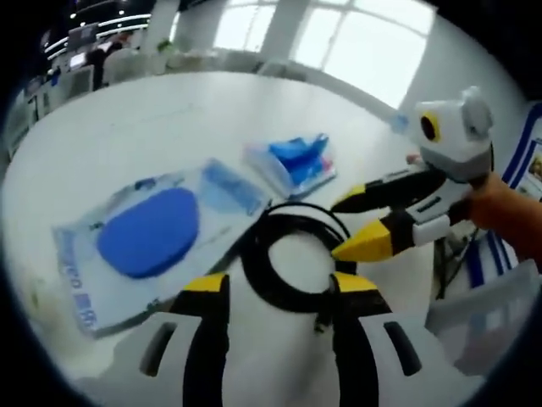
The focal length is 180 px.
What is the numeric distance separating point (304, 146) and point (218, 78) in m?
0.692

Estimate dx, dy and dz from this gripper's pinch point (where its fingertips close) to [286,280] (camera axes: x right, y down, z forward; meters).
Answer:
(0.010, 0.019, 0.019)

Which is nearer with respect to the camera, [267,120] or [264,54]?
[267,120]

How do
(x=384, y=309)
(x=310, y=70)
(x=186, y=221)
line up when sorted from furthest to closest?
1. (x=310, y=70)
2. (x=186, y=221)
3. (x=384, y=309)

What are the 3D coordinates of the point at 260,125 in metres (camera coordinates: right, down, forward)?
(-0.037, -0.152, 0.351)

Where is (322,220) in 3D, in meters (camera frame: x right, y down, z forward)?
(0.053, 0.025, 0.209)

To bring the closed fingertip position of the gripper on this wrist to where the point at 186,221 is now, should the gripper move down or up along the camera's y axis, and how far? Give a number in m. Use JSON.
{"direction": "up", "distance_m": 0.031}

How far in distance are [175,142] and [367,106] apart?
228.3 cm

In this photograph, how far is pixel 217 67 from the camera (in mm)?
1975

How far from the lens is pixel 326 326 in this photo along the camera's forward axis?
119 mm

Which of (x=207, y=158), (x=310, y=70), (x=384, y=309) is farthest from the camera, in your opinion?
(x=310, y=70)

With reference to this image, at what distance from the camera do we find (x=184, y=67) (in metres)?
2.199

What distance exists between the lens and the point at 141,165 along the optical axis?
0.181 metres

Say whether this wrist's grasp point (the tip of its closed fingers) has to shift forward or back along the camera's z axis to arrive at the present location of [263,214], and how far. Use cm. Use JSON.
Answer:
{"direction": "forward", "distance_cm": 4.1}

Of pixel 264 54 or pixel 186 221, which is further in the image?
pixel 264 54

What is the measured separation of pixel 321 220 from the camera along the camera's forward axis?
20.9 centimetres

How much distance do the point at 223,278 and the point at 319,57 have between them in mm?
2770

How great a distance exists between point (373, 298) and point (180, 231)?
145mm

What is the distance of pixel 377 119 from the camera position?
1260 mm

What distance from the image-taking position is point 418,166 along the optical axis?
0.474 ft

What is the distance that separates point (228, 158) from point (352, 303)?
227 millimetres

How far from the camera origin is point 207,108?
1.161 feet

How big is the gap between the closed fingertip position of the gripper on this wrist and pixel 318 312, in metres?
0.058

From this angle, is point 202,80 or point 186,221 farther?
point 202,80

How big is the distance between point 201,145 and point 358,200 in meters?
0.227

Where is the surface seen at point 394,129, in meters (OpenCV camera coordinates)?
(0.893, -0.537, 1.099)

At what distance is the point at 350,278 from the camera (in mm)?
97
